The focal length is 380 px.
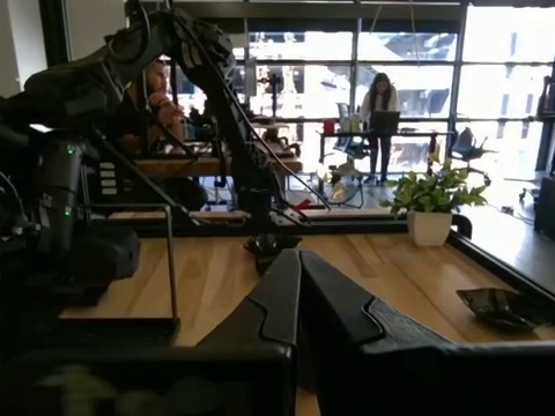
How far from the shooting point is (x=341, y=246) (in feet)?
2.333

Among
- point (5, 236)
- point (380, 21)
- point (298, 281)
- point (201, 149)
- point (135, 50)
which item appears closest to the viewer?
point (298, 281)

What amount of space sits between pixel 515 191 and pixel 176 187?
3760mm

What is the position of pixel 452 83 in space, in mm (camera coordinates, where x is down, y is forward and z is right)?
(-1449, 4387, 2040)

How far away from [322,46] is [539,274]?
315.6 centimetres

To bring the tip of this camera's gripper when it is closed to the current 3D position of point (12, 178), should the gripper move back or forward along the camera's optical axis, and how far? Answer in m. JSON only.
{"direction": "forward", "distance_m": 0.201}

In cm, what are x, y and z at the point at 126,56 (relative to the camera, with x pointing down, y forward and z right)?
(-16.9, 41.3, -16.8)

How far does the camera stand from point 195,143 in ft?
6.273

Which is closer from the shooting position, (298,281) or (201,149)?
(298,281)

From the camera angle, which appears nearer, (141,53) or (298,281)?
(298,281)

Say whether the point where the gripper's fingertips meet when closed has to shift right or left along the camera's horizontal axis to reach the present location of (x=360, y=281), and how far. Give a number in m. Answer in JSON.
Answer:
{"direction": "right", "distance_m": 0.116}

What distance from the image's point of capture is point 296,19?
4.254 m

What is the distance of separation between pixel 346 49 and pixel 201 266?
4.268 m

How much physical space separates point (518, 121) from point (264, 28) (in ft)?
10.227

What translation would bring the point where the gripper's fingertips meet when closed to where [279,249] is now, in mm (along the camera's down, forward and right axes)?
(54, 556, -6)

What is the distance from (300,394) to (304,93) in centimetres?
432.4

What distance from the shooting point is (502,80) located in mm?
4341

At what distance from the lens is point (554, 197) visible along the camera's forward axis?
3.246 m

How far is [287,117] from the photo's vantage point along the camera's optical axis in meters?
4.420

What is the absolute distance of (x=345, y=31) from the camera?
428.3 centimetres

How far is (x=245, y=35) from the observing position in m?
4.286

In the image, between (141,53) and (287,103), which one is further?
(287,103)

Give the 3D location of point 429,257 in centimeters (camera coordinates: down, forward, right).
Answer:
(8.6, 66.1, 26.6)

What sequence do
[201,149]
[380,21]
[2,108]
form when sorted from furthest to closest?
[380,21], [201,149], [2,108]

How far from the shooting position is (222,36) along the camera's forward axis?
1.769 feet

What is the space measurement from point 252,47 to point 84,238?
4.420 m

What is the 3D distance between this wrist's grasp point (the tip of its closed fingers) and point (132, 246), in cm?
26.9
